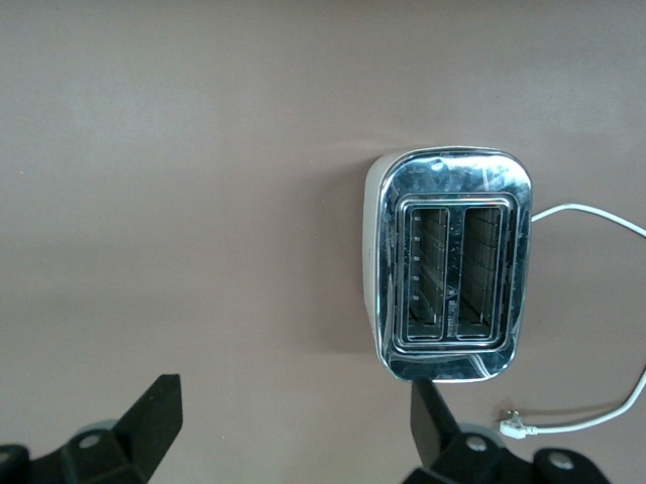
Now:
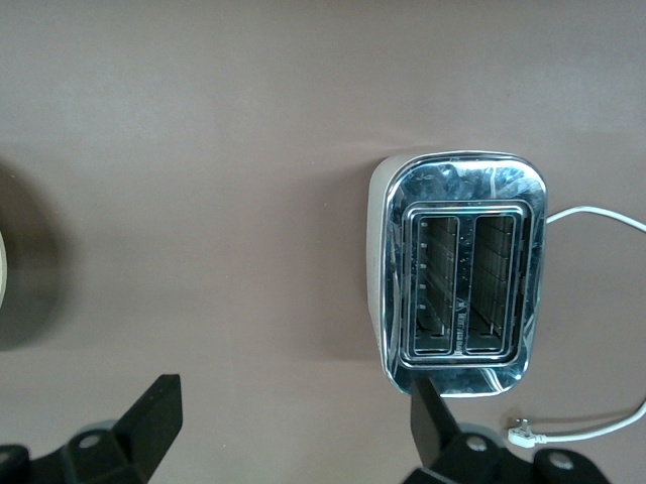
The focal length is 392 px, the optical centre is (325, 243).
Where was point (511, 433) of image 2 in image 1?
[503, 424]
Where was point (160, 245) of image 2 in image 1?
[164, 239]
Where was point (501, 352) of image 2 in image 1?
[489, 338]
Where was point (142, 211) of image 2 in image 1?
[147, 206]
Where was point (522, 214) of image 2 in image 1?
[508, 206]
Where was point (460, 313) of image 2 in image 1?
[451, 300]
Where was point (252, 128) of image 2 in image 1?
[254, 127]
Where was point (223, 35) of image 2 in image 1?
[226, 39]
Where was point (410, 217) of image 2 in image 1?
[403, 208]
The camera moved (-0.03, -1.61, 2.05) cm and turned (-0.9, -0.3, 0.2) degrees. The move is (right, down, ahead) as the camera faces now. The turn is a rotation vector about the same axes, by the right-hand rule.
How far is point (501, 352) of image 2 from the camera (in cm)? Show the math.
Same point in image 1: (489, 338)
Lens distortion: small
Corrected for the turn = (489, 338) rotated by (0.9, 0.3, -0.2) degrees = (491, 331)
Shift in y = 331 − 352 = -21 px
Pixels from centre = 331 − 243 = 88 px
Depth = (focal length × move down − pixels from centre × move ahead) ÷ shift = (392 × (-1.61) − 88 × 2.05) ÷ (-21) = (-631.12 − 180.4) ÷ (-21) = -811.52 ÷ (-21) = 38.6 cm
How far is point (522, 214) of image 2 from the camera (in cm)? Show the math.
Same point in image 1: (508, 206)
Lens distortion: small
Corrected for the turn = (508, 206) rotated by (0.9, 0.3, -0.2) degrees = (511, 199)
Shift in y = 199 − 214 = -15 px
Pixels from centre = 199 − 243 = -44 px
Depth = (focal length × move down − pixels from centre × move ahead) ÷ shift = (392 × (-1.61) − (-44) × 2.05) ÷ (-15) = (-631.12 − (-90.2)) ÷ (-15) = -540.92 ÷ (-15) = 36.1 cm
